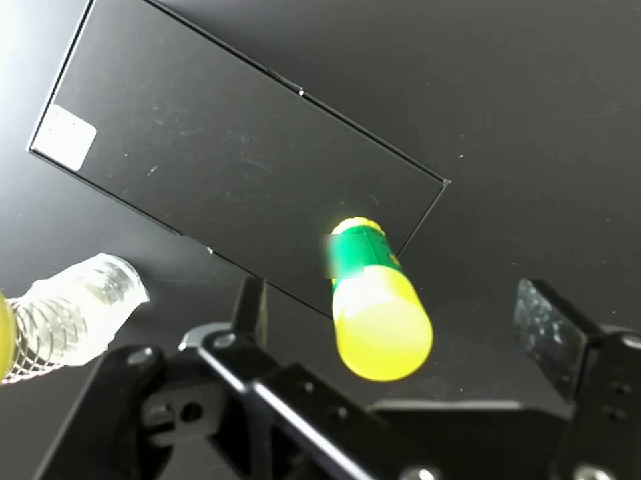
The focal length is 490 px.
distance from camera to the point at (187, 358)?
A. 11.6 cm B. 18.8 cm
A.

Taking depth into account, what's the distance between the point at (638, 27) and the point at (143, 97)?
A. 29.4 cm B. 43.3 cm
A.

Distance of the point at (345, 113) from the lens?
A. 113.3 cm B. 60.3 cm C. 17.1 cm D. 32.1 cm
D.

I'm trying to figure out if the point at (143, 97) or the point at (638, 27) is closer to the camera. Which?
A. the point at (638, 27) B. the point at (143, 97)
B.

The point at (172, 200) vs the point at (425, 362): is the first one farther from the camera?
A. No B. Yes
A.

Estimate, in the real 3D scene, the distance from the point at (187, 358) to the point at (172, 200).
A. 95.6 cm B. 15.8 cm C. 52.5 cm D. 28.8 cm
B.

